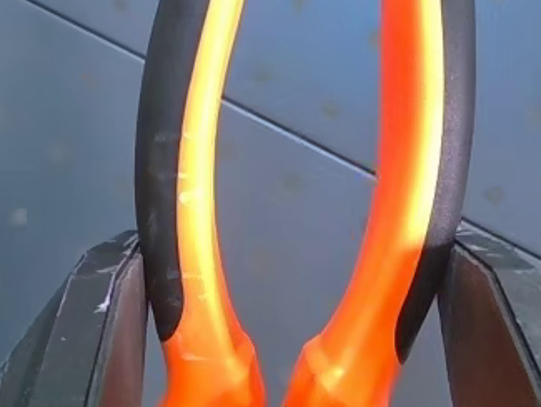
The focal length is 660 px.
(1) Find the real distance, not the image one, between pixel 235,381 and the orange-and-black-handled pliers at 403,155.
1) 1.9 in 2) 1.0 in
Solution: 1)
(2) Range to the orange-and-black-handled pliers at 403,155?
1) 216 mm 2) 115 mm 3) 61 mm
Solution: 2)
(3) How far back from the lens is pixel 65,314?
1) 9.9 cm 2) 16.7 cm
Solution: 1)
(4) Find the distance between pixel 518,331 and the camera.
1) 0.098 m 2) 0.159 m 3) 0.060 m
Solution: 1)
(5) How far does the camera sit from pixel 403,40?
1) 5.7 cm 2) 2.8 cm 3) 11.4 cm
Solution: 3)
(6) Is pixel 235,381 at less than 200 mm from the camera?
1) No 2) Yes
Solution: 2)
